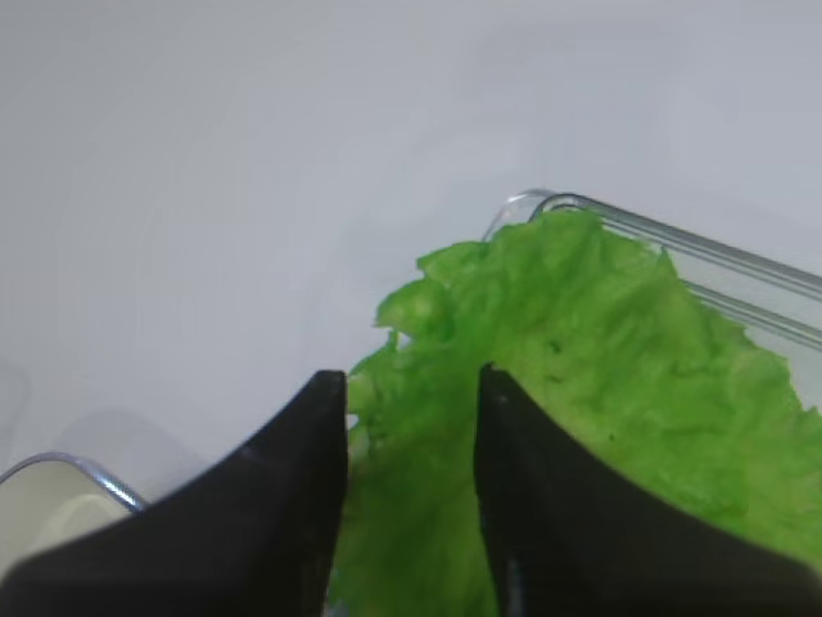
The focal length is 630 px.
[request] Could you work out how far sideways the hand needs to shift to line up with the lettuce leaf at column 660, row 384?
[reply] From here, 6.4 cm right.
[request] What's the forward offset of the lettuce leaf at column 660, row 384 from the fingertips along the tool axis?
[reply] The lettuce leaf at column 660, row 384 is 3.6 cm ahead.
